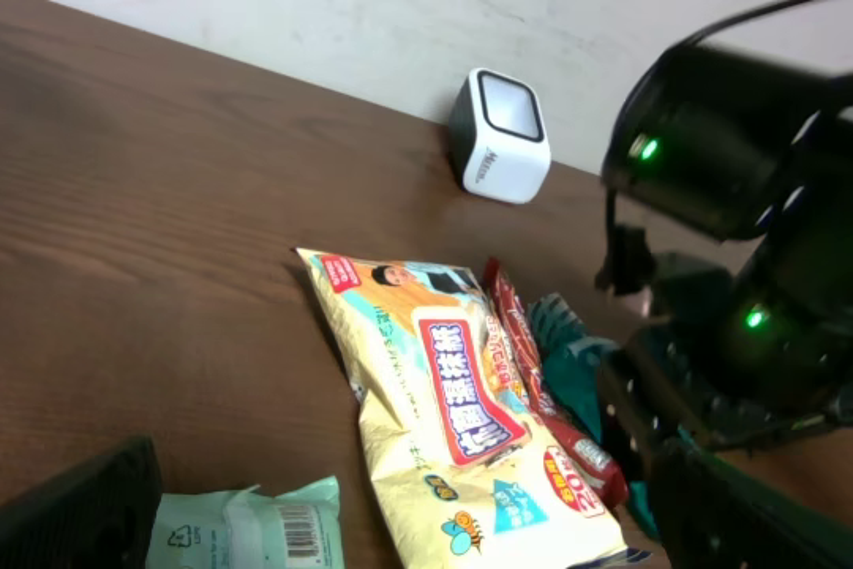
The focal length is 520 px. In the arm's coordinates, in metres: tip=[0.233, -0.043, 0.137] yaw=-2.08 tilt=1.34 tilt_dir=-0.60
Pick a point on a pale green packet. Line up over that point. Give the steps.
Pale green packet: pixel (248, 530)
Spot straight below the gripper: below the picture
Offset right in the picture ≈ -0.013 m
Offset up in the picture ≈ 0.036 m
Picture right, in the arm's axes = (cos(yaw), sin(yaw)) = (cos(-2.08), sin(-2.08)) = (-0.487, -0.873)
Picture up, in the arm's axes = (-sin(yaw), cos(yaw)) = (0.873, -0.487)
Move = offset right · picture right + offset up · picture up = -0.013 · (-0.487, -0.873) + 0.036 · (0.873, -0.487) = (0.038, -0.006) m
Target = tip + move = (0.233, -0.043) + (0.038, -0.006) = (0.271, -0.049) m
Length of the move = √(0.038² + (-0.006)²) = 0.038 m
Lined up to begin with (within 0.02 m)? 0.038 ≥ 0.02, so no
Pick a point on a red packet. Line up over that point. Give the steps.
Red packet: pixel (518, 340)
Spot straight below the gripper: below the picture
Offset right in the picture ≈ 0.122 m
Offset up in the picture ≈ 0.173 m
Picture right, in the arm's axes = (cos(yaw), sin(yaw)) = (cos(-2.08), sin(-2.08)) = (-0.487, -0.873)
Picture up, in the arm's axes = (-sin(yaw), cos(yaw)) = (0.873, -0.487)
Move = offset right · picture right + offset up · picture up = 0.122 · (-0.487, -0.873) + 0.173 · (0.873, -0.487) = (0.092, -0.191) m
Target = tip + move = (0.233, -0.043) + (0.092, -0.191) = (0.325, -0.234) m
Length of the move = √(0.092² + (-0.191)²) = 0.212 m
Lined up to begin with (within 0.02 m)? 0.212 ≥ 0.02, so no
